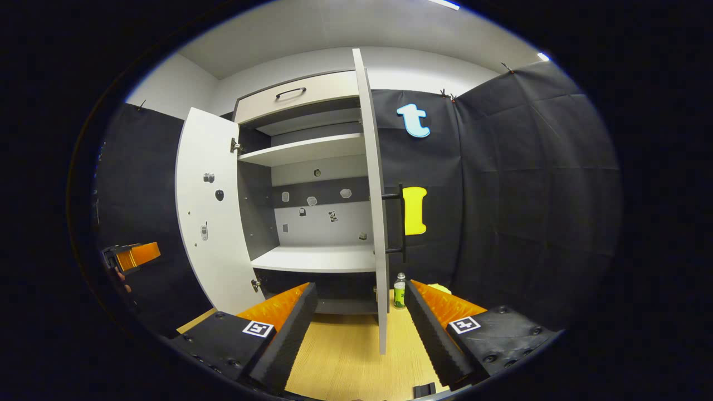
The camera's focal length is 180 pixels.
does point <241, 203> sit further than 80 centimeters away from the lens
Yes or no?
no

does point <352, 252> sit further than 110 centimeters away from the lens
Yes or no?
no

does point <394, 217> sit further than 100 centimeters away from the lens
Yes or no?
no

